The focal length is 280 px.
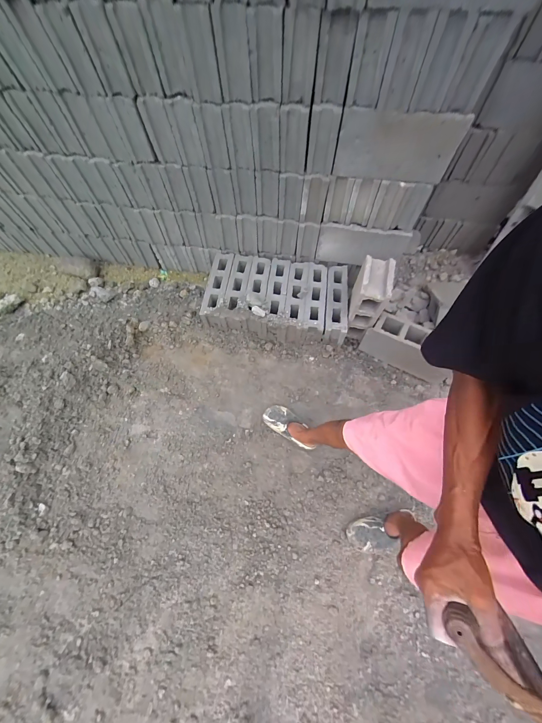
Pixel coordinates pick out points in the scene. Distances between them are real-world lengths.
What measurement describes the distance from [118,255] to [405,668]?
2.286 m

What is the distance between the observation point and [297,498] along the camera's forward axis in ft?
3.807

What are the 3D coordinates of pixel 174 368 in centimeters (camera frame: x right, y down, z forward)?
(-49.4, 3.4, 141.9)

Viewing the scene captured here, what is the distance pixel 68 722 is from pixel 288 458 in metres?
1.076

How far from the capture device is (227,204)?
1256 mm

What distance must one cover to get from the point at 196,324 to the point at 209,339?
0.103 m

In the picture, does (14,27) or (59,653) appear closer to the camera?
(14,27)

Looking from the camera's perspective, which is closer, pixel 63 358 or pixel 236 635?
pixel 236 635

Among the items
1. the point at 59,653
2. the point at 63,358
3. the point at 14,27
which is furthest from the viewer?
the point at 63,358

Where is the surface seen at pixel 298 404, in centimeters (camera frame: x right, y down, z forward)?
(13.1, 20.7, 133.3)

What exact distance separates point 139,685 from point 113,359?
1.224 m

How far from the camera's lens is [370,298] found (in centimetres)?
116.9

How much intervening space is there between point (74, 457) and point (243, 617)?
0.936m

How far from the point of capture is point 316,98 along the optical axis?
0.929 m

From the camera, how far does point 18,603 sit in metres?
1.014

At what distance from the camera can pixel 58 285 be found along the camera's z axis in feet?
5.496

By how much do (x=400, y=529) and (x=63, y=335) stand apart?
1.815 metres

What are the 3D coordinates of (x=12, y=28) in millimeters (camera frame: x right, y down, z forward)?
(-796, -1023, 854)

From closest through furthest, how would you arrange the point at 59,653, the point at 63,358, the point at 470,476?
the point at 470,476 → the point at 59,653 → the point at 63,358

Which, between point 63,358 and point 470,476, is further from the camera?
point 63,358

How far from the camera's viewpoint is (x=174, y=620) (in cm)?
99.0

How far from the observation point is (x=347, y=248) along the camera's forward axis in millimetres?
1383

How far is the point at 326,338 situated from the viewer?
4.477 feet
